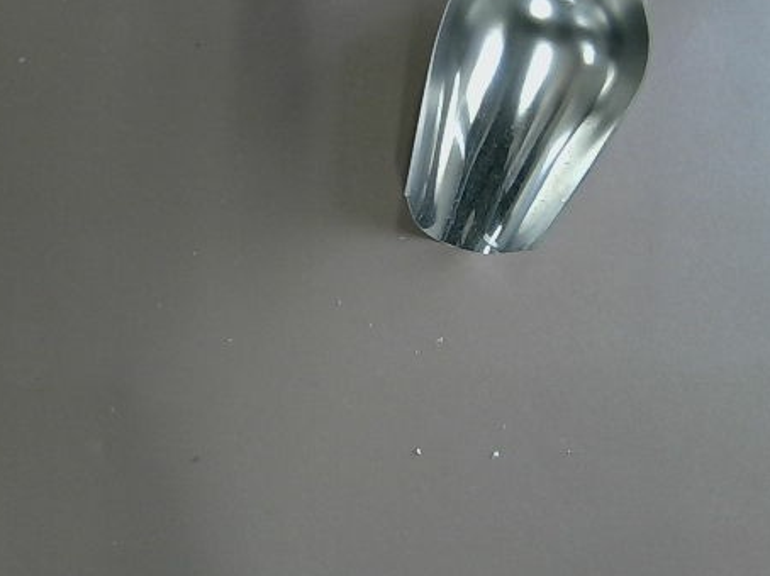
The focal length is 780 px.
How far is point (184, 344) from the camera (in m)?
0.36
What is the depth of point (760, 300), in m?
0.41
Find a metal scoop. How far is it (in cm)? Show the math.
Position in the image: (540, 55)
Edge pixels: (446, 7), (646, 57)
Span in pixels = √((646 - 446)² + (57 - 7)²) = 206 px
Real span ≈ 9.5 cm
Depth = focal length × real span / span in pixels = 780 × 9.5 / 206 = 36.0 cm
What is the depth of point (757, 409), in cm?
41.1
